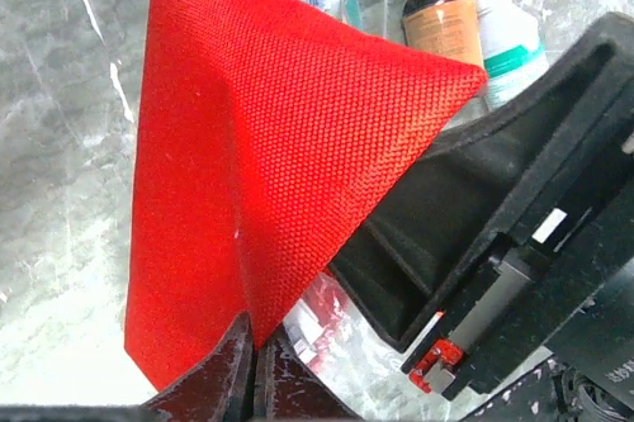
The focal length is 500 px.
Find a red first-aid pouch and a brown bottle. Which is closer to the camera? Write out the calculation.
Red first-aid pouch: pixel (285, 117), depth: about 10.7 cm
Brown bottle: pixel (440, 18), depth: about 29.9 cm
Comparison: 10.7 < 29.9
Answer: red first-aid pouch
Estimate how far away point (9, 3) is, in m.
0.233
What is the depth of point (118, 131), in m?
0.261
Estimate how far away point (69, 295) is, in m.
0.259
